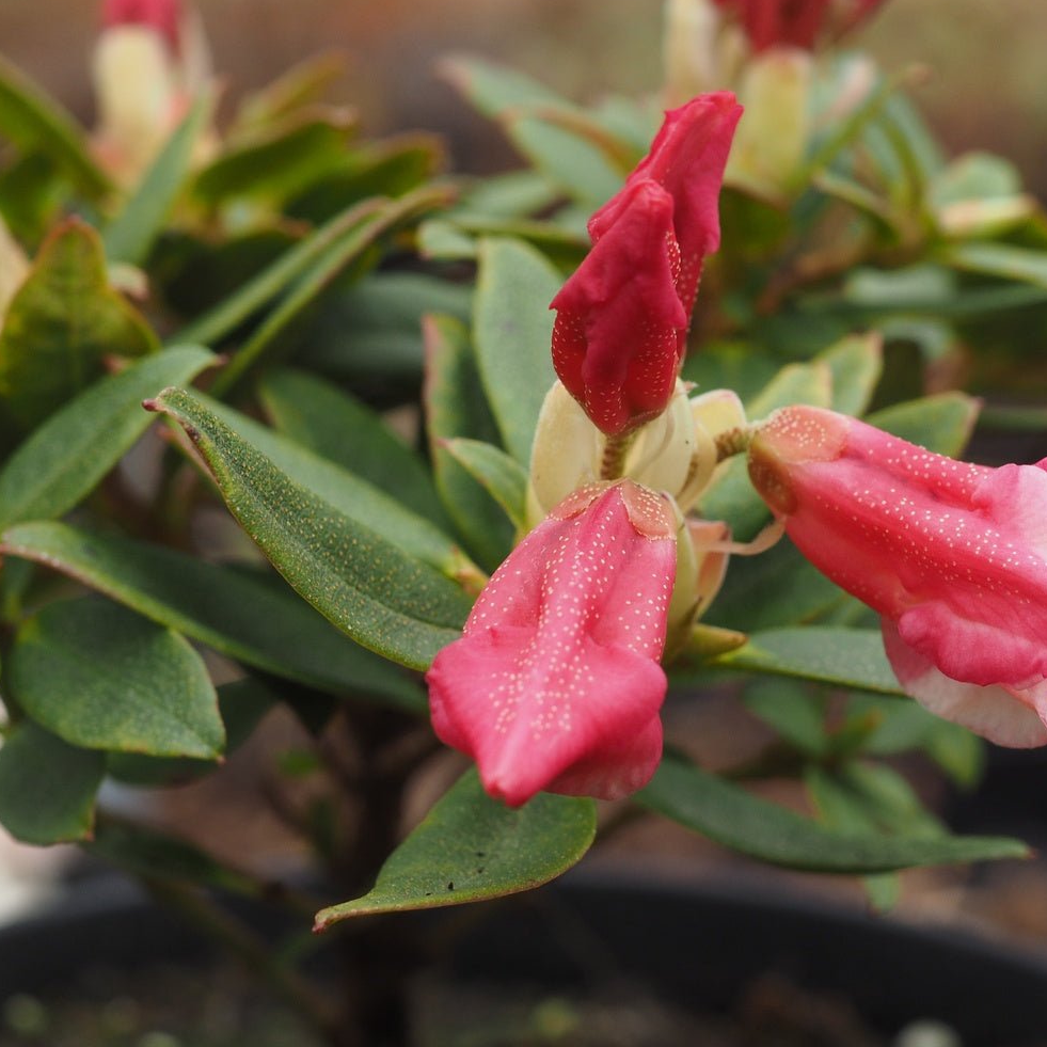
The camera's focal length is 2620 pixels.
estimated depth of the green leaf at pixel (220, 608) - 22.6 centimetres
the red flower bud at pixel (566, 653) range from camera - 18.7 centimetres
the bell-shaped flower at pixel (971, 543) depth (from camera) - 19.7 centimetres
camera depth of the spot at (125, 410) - 22.8 centimetres
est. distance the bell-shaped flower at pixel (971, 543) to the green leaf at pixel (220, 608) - 6.8 centimetres
